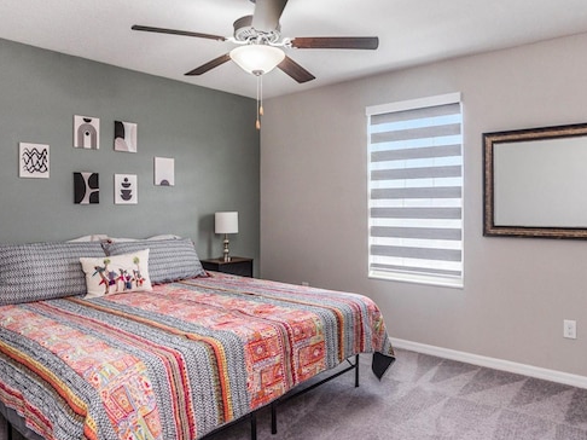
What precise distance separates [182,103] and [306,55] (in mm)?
1480

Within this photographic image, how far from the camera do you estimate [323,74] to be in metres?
4.15

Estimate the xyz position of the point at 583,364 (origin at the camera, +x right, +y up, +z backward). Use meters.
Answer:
(2.00, -0.99, -3.07)

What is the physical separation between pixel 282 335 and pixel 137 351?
750mm

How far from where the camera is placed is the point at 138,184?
13.8ft

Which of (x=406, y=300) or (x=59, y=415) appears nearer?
(x=59, y=415)

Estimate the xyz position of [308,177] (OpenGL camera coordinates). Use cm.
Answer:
(16, 44, -471)

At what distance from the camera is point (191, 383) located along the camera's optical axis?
6.75 ft

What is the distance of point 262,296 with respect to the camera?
3.12 m

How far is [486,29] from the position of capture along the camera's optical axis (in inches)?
119

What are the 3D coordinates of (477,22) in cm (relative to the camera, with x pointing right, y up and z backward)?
(120, 129, -292)

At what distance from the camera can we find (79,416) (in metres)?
1.81

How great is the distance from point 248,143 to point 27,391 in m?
3.42

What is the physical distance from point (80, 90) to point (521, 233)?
11.8ft

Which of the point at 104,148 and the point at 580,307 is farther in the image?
the point at 104,148

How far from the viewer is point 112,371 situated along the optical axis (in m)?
1.89

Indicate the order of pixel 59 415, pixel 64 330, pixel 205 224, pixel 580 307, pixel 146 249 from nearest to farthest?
pixel 59 415, pixel 64 330, pixel 580 307, pixel 146 249, pixel 205 224

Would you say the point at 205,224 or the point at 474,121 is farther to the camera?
the point at 205,224

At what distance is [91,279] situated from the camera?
330cm

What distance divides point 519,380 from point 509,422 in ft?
2.39

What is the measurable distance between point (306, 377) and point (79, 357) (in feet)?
3.87

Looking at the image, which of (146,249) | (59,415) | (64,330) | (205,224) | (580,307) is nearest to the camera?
(59,415)

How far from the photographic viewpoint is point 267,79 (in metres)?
4.38
